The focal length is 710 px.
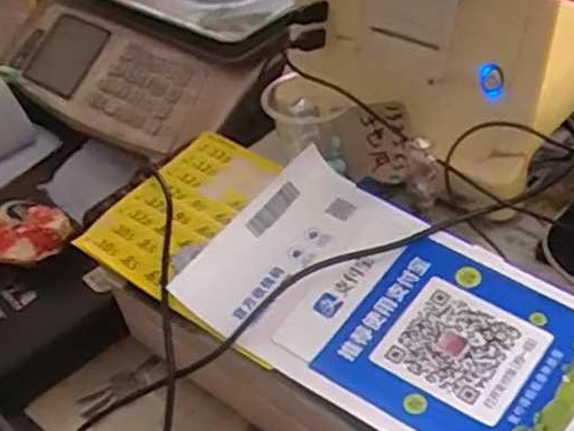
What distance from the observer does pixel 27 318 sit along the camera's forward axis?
2.021ft

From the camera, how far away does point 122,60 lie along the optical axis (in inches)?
30.16

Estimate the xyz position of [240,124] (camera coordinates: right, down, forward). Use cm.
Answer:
(-4.2, -8.3, 66.4)

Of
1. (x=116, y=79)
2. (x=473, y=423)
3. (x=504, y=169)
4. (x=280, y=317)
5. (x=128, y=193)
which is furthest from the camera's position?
(x=116, y=79)

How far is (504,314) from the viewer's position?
43.7 cm

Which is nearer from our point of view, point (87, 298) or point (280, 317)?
point (280, 317)

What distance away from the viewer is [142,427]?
596 millimetres

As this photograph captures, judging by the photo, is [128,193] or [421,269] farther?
[128,193]

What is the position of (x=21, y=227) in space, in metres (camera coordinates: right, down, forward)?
(-0.235, 0.011, 0.650)

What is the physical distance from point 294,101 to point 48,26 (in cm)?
43.3

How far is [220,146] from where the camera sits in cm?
60.0

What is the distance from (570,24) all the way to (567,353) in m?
0.223

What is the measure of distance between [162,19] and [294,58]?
259mm

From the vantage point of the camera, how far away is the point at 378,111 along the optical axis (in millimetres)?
553

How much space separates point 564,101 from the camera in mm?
519

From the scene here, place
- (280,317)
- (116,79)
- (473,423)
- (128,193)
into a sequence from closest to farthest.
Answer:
(473,423) → (280,317) → (128,193) → (116,79)

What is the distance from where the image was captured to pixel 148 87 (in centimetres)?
74.2

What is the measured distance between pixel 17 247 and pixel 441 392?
408mm

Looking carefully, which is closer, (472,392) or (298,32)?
(472,392)

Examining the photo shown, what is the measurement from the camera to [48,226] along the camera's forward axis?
0.642 m

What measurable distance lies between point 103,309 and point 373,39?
31.1 centimetres

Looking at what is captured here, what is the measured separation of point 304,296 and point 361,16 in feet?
0.759

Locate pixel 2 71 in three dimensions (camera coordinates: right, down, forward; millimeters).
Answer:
(-311, -157, 815)
